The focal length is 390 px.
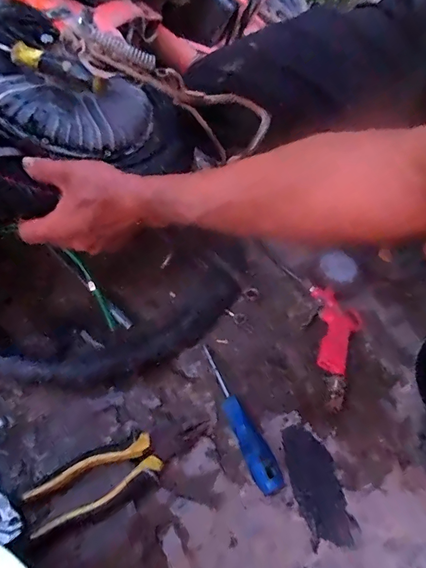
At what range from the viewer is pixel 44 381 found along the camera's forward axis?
0.45 metres

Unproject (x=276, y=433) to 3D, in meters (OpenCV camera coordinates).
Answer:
(0.071, 0.167, 0.444)

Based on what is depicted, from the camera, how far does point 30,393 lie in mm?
438

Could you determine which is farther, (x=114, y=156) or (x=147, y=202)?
(x=114, y=156)

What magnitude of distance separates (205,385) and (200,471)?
0.10 metres

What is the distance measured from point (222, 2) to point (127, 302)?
0.61 m

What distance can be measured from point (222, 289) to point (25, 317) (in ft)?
0.85

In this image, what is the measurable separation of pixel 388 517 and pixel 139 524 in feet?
0.81

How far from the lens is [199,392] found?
0.47 m

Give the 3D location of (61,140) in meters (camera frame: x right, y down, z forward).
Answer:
(-0.164, -0.156, 0.407)

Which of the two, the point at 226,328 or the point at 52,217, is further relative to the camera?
the point at 226,328

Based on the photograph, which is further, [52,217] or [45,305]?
[45,305]

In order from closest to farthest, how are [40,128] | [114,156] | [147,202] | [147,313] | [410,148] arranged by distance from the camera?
[410,148], [147,202], [40,128], [114,156], [147,313]

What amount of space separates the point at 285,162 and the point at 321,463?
1.046 feet

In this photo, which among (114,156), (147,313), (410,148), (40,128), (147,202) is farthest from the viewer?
(147,313)

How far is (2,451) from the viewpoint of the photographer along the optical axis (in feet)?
1.31

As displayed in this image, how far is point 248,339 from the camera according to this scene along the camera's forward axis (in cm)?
51.6

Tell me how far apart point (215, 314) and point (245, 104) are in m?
0.27

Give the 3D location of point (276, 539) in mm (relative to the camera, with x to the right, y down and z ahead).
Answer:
(60, 241, 382)

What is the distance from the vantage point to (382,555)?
15.23 inches

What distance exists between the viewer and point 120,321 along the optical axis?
0.50 metres

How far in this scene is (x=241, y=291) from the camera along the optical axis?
55.2cm

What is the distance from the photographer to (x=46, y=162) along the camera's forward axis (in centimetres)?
37.8
